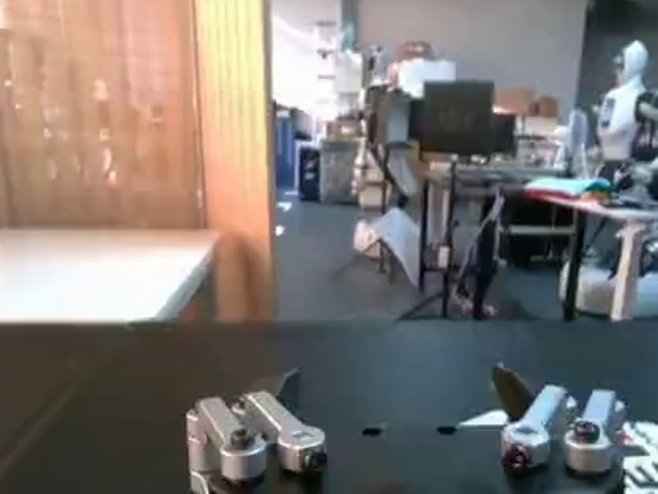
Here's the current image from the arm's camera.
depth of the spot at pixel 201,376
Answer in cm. It's about 56.5 centimetres away.
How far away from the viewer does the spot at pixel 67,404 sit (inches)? Roughly 20.3 inches from the viewpoint.
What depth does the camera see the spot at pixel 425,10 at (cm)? It's about 586.8 centimetres away.
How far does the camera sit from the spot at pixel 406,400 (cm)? I'd estimate 50.9 centimetres.
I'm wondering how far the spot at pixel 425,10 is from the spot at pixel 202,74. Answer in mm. About 5294 millimetres apart.
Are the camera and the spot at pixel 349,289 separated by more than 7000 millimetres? No.
